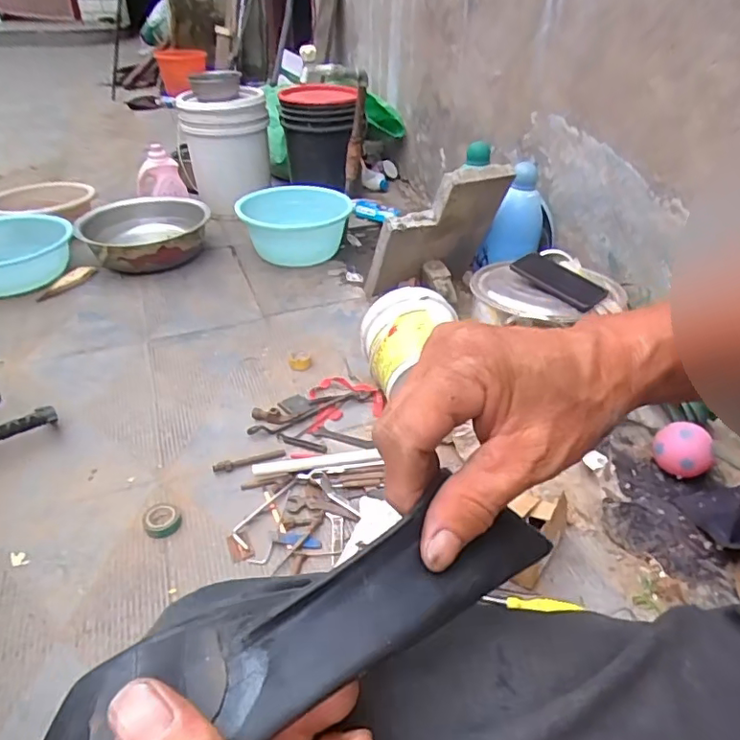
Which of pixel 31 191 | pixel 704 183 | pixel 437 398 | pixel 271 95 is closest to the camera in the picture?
pixel 437 398

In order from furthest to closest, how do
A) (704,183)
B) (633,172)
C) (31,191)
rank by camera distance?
1. (31,191)
2. (633,172)
3. (704,183)

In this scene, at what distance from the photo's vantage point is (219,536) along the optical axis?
33.47 inches

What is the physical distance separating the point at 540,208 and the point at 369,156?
1.046 metres

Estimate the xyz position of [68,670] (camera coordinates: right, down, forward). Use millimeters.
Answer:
(-374, 372, 675)

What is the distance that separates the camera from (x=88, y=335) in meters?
1.257

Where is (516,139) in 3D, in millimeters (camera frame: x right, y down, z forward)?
(415, -655, 1549)

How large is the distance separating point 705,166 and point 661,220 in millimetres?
126

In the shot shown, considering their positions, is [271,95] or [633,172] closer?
[633,172]

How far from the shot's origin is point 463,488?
0.209 meters

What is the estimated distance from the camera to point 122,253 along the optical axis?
1421 millimetres

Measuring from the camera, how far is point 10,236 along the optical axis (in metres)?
1.369

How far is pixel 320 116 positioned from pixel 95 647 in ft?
5.182

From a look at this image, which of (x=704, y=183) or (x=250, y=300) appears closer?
(x=704, y=183)

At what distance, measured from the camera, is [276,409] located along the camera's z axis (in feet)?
3.519

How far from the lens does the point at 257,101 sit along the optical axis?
1623mm

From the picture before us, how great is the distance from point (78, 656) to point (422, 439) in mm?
701

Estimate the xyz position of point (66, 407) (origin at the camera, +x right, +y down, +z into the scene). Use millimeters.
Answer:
(-591, 74, 1062)

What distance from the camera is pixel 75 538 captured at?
841mm

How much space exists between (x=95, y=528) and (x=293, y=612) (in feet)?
2.635

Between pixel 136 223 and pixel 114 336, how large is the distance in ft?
1.514

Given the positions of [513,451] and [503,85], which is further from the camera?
[503,85]

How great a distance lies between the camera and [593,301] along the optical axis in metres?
0.924
